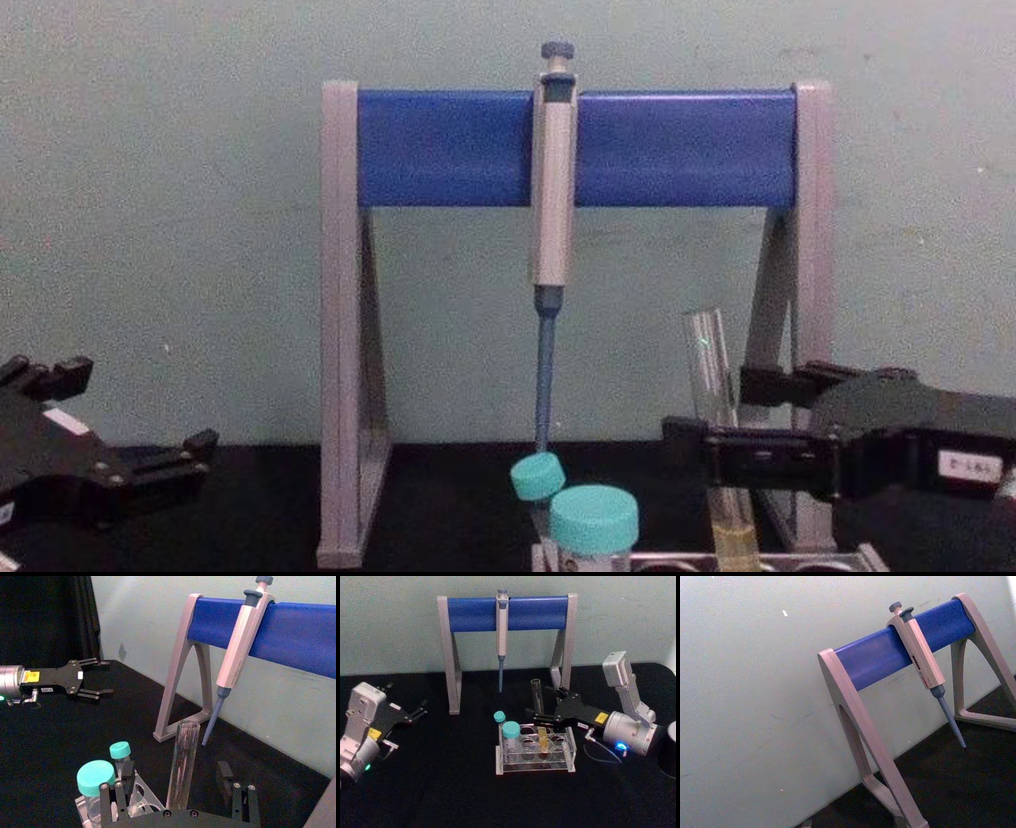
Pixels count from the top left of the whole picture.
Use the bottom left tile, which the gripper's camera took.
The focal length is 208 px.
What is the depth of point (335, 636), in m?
0.202
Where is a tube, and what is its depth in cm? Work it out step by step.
Location: (184, 749)
Edges: (172, 764), (193, 767)
Size in the image = sqrt((193 - 172)**2 + (767 - 764)**2) = 21 px
Actual size ~ 1.7 cm
Depth = focal length * actual size / size in the image = 208 * 1.7 / 21 = 16.8 cm
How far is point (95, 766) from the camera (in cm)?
20.2
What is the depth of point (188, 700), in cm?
59.3
